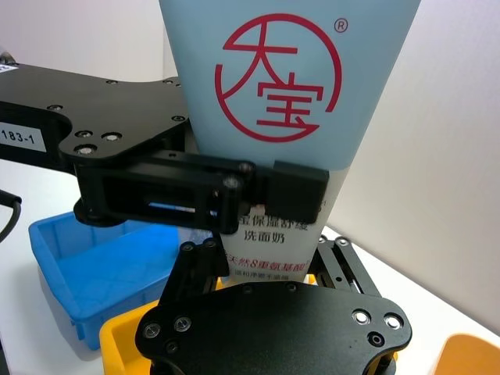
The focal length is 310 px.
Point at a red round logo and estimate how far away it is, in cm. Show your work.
Location: (291, 93)
Endpoints: (215, 78), (341, 78)
Size in the image = 341 - 215 = 126 px
Physical size ~ 3.9 cm
Depth = focal length * physical size / size in the image = 310 * 3.9 / 126 = 9.6 cm
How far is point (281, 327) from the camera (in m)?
0.102
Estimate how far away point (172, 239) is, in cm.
50.5
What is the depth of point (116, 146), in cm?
8.0
